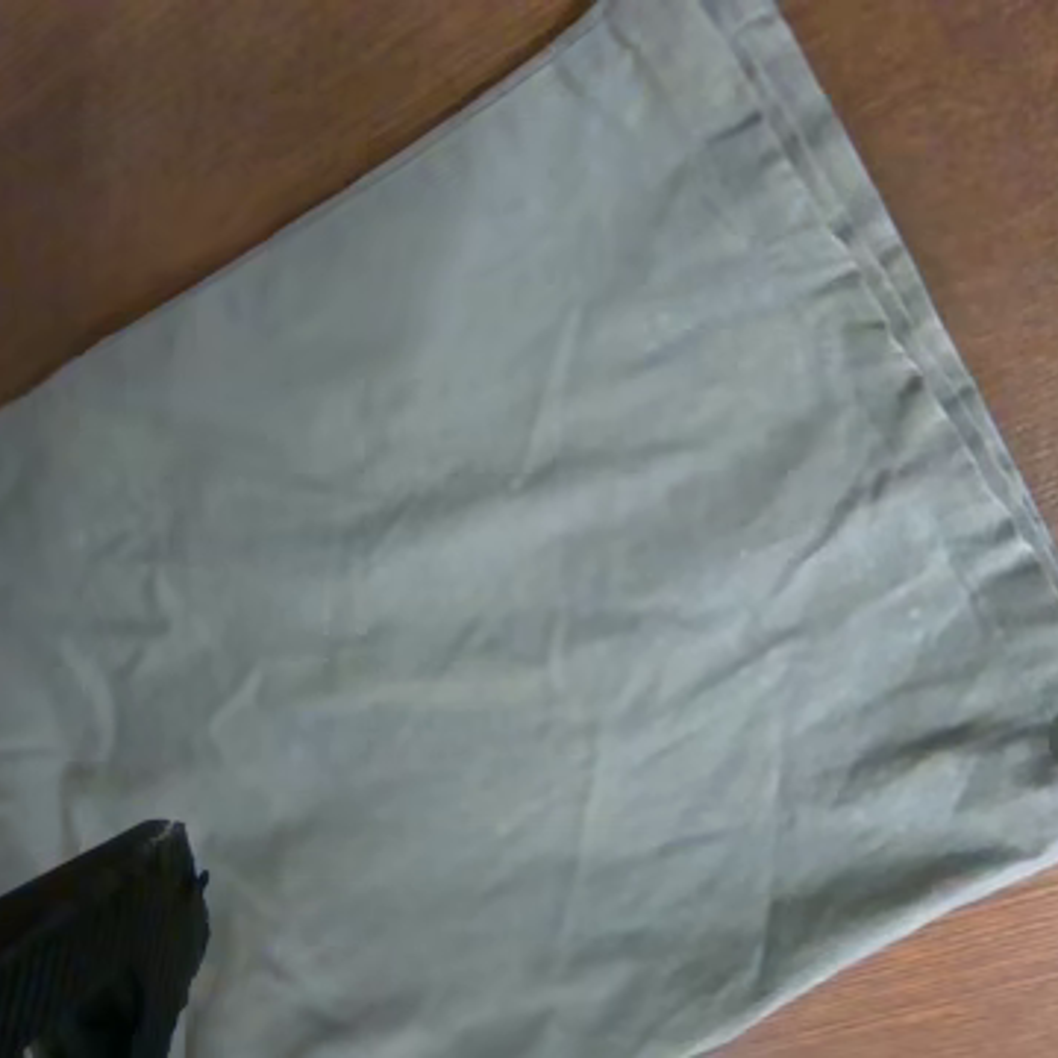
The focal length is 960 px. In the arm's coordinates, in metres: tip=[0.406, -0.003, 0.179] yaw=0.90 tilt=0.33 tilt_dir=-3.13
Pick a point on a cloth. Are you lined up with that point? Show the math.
Cloth: at (495, 574)
Spot straight below the gripper: (783, 537)
Error right in the picture ~ -0.088 m
Error up in the picture ~ -0.016 m
Picture right, in the arm's axes = (cos(yaw), sin(yaw)) = (cos(0.90), sin(0.90)) = (0.622, 0.783)
Picture up, in the arm's axes = (-sin(yaw), cos(yaw)) = (-0.783, 0.622)
Move = error right * picture right + error up * picture up = -0.088 * (0.622, 0.783) + (-0.016) * (-0.783, 0.622) = (-0.042, -0.079) m
Target = tip + move = (0.406, -0.003) + (-0.042, -0.079) = (0.364, -0.082) m
Distance to move = sqrt((-0.042)**2 + (-0.079)**2) = 0.089 m
Lined up (within 0.02 m)? 0.089 >= 0.02, so no
